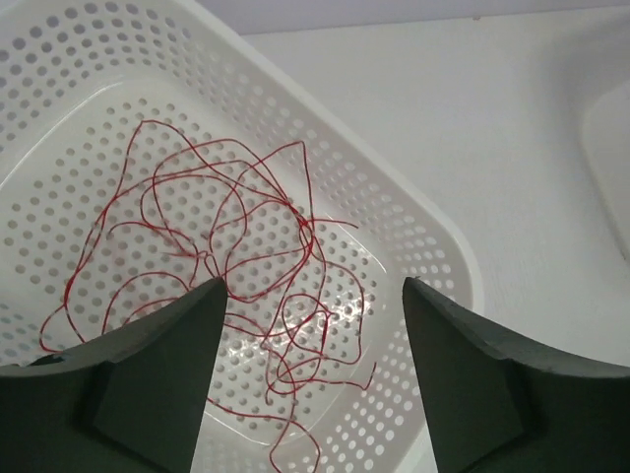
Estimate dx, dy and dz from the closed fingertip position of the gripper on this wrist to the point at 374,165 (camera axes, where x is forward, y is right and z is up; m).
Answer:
(0.105, 0.039, 0.068)

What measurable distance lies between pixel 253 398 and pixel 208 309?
19.8 centimetres

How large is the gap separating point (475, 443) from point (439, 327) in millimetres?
32

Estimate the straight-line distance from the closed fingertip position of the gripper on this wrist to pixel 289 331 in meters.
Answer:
0.171

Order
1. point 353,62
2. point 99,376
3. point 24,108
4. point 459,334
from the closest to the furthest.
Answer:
1. point 99,376
2. point 459,334
3. point 24,108
4. point 353,62

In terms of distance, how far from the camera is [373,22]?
1.193 feet

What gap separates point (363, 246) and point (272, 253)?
3.11 inches

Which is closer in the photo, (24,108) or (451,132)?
(24,108)

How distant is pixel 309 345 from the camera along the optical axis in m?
0.314

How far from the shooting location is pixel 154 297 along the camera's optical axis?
0.942 feet

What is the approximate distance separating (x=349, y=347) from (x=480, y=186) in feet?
0.668

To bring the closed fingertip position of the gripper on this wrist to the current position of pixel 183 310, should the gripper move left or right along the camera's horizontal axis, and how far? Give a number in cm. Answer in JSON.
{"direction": "left", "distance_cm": 3.6}

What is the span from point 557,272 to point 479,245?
0.095m

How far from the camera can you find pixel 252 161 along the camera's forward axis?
315mm

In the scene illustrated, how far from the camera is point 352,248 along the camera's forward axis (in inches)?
13.02

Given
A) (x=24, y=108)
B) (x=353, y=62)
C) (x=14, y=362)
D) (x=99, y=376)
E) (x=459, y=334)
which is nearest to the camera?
(x=99, y=376)

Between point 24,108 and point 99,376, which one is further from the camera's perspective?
point 24,108

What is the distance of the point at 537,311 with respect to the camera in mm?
381

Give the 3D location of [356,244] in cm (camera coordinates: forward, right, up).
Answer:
(33.2, 3.4, -0.2)

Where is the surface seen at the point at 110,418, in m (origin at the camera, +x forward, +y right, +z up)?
(0.069, -0.037, -0.032)

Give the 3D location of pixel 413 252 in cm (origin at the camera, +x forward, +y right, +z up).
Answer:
(30.4, 7.6, -0.8)

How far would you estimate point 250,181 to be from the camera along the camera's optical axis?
314 millimetres

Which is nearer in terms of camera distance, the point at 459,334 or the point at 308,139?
the point at 459,334

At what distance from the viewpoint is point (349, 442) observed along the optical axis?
0.280 m

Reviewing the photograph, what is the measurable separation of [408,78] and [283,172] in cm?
16.2

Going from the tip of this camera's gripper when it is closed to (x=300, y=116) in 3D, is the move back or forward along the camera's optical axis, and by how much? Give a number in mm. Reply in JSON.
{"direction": "forward", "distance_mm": 108}

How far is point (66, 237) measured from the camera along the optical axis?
276mm
